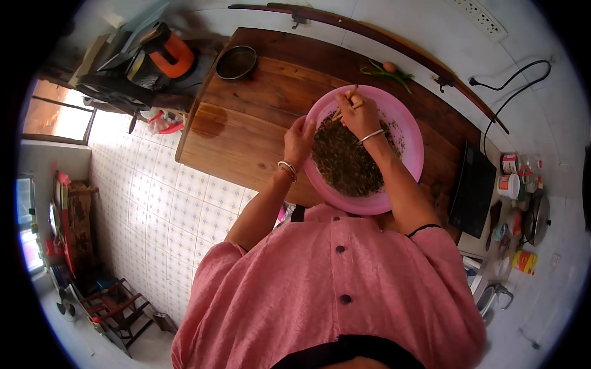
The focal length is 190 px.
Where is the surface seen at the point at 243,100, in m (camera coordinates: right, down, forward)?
(-0.216, -0.292, 0.552)

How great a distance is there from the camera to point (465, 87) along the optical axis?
44.3cm

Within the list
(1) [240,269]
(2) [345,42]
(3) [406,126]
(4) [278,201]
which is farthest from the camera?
(2) [345,42]

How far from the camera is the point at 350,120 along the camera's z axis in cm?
33.5

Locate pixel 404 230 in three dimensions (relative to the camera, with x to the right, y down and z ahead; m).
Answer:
(0.181, 0.078, 0.320)

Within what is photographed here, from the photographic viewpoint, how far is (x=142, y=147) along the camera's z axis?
1.25 m

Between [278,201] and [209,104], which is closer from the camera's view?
[278,201]

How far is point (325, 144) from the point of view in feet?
1.71

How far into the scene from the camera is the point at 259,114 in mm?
557

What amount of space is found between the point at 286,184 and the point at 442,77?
2.153 feet

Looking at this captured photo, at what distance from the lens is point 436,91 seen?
573 millimetres

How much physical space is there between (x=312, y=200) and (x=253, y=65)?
50.7 centimetres

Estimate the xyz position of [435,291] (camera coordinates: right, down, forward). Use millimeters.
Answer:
(153, 125, 167)

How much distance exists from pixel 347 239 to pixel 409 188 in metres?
0.15

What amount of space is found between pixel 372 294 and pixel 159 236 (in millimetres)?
1891

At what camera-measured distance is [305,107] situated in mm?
563

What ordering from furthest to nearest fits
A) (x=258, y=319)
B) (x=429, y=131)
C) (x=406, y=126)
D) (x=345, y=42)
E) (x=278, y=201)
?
(x=429, y=131) > (x=345, y=42) > (x=406, y=126) > (x=278, y=201) > (x=258, y=319)

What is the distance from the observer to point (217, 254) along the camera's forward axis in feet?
0.94

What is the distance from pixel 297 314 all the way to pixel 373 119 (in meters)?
0.34

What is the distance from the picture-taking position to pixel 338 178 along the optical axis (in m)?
0.54

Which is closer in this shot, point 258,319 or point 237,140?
point 258,319

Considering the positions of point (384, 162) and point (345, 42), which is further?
point (345, 42)

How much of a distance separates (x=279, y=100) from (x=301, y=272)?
0.52 metres
